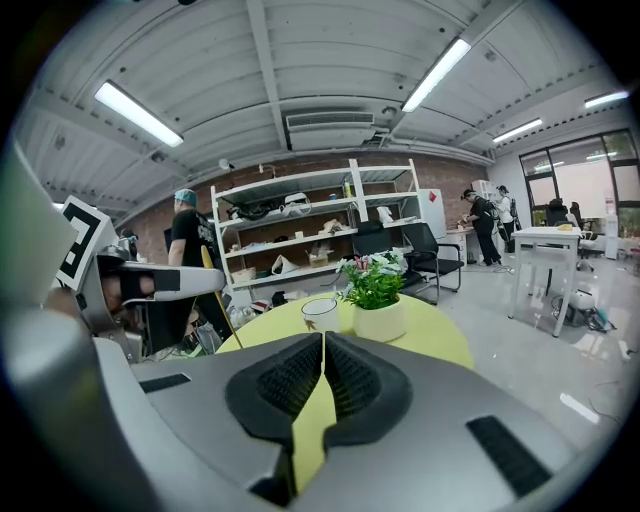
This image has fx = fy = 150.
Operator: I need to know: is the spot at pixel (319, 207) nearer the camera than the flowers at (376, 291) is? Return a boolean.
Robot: false
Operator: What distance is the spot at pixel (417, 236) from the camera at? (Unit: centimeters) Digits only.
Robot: 196.1
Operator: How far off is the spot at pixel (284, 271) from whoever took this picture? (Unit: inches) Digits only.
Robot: 84.2
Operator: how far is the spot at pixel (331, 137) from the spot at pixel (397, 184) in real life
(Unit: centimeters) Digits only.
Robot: 162.9
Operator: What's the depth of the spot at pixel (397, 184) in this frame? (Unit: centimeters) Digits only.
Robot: 282.5
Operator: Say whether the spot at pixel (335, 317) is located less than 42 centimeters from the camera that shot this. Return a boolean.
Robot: true
